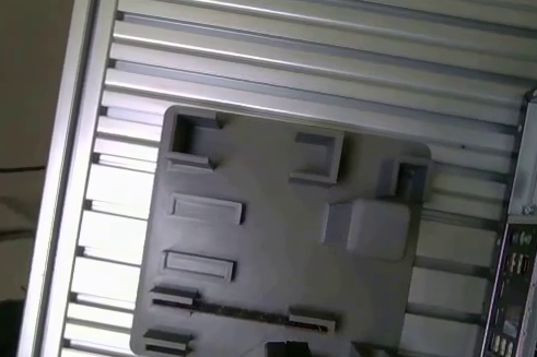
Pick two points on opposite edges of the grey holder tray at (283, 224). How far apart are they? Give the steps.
Physical size: about 21.6 cm
Edge pixels: (148, 231), (412, 271)
Size in pixels = sqrt((412 - 148)^2 + (271 - 231)^2) = 267 px
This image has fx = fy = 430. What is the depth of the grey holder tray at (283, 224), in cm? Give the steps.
Distance from the camera = focal length * physical size / size in pixels = 430 * 21.6 / 267 = 34.8 cm
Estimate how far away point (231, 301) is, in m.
0.349
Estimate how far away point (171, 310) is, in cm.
33.9
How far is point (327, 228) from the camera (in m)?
0.339
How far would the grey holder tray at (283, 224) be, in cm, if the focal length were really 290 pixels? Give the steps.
Distance from the camera = focal length * physical size / size in pixels = 290 * 21.6 / 267 = 23.5 cm
